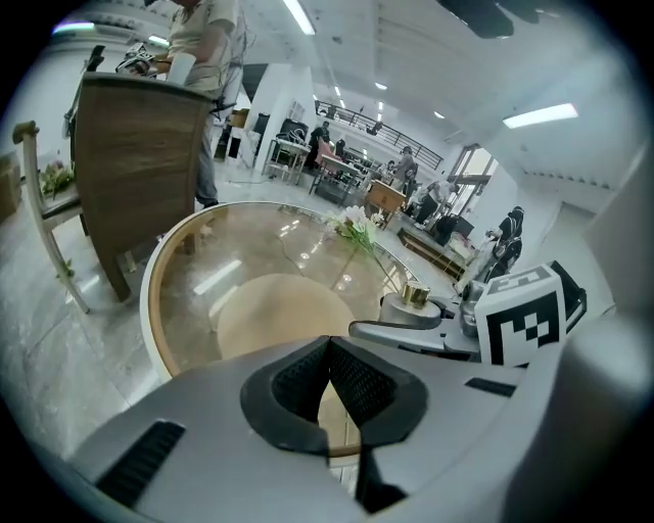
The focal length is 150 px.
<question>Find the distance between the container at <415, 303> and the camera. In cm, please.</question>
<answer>That's 16.0 centimetres.</answer>
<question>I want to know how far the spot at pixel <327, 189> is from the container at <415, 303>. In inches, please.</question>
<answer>They're about 123.5 inches apart.</answer>
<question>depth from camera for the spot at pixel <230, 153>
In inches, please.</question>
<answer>I'd estimate 96.2 inches.</answer>
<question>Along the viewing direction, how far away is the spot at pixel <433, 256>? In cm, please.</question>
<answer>Roughly 259.9 centimetres.</answer>
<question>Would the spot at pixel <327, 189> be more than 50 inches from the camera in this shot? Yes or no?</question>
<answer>Yes.</answer>
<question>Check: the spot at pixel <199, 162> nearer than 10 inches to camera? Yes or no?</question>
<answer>No.</answer>
